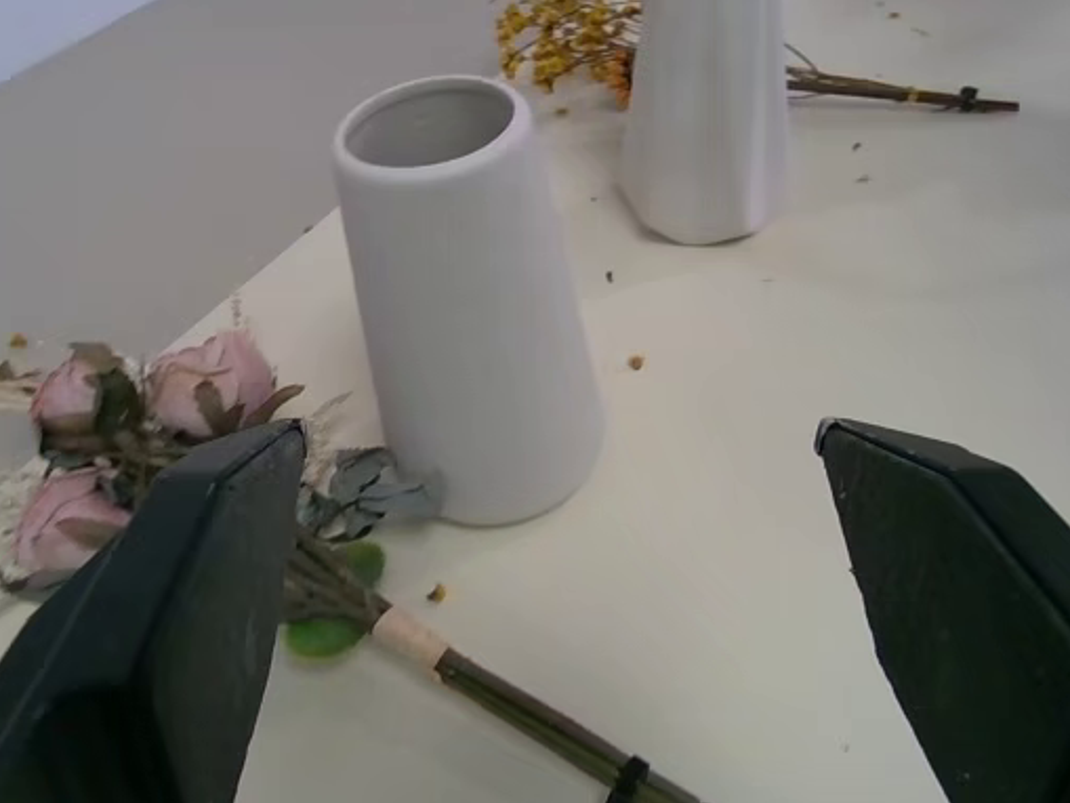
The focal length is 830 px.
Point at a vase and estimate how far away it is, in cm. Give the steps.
Position in the image: (703, 146)
Endpoints: (635, 60), (783, 60)
Apparent span = 783 - 635 = 148 px
Real span ≈ 5.8 cm
Depth = focal length * real span / apparent span = 830 * 5.8 / 148 = 32.5 cm
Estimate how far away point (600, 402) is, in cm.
30.6
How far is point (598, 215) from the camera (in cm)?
40.5
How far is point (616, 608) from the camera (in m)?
0.26
